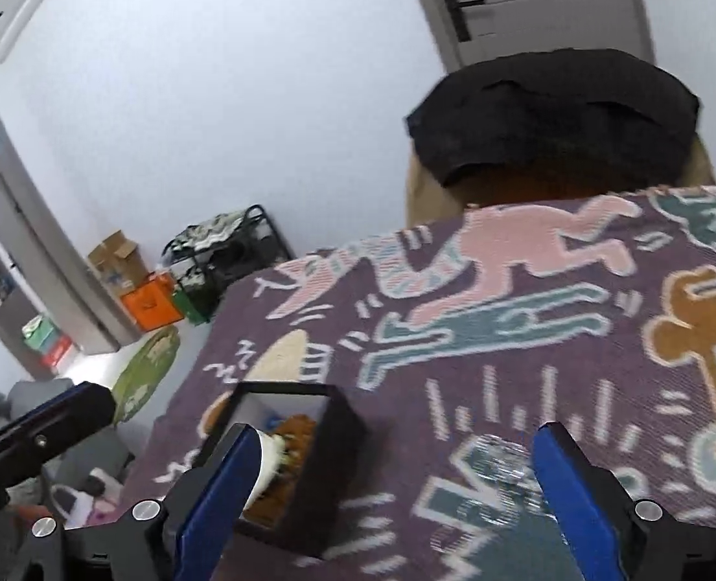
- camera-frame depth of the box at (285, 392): 12.1 in.
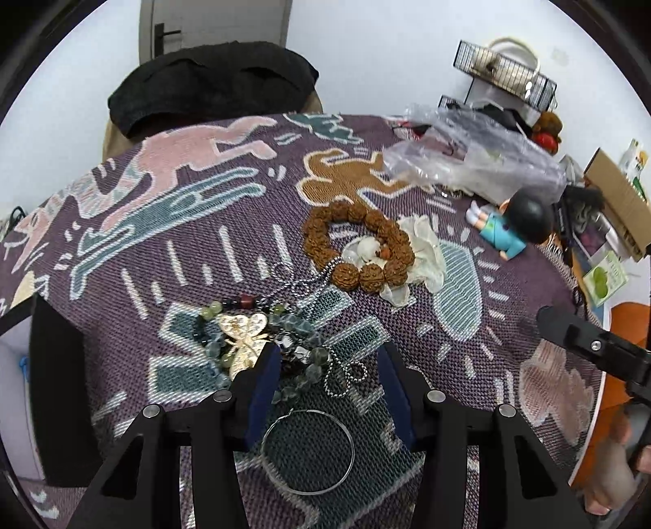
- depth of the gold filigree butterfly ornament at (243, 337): 5.3 in.
